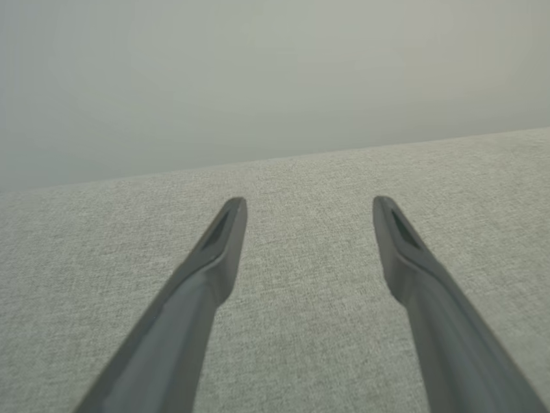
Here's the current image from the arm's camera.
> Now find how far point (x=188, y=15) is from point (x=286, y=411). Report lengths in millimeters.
~442 millimeters
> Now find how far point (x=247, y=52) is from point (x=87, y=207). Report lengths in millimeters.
~306 millimeters
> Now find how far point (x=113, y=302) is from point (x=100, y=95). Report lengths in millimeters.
~388 millimeters
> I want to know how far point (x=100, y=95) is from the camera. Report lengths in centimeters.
~45 centimeters
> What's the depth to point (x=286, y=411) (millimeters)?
~119 millimeters
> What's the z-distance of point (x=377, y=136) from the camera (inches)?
~21 inches
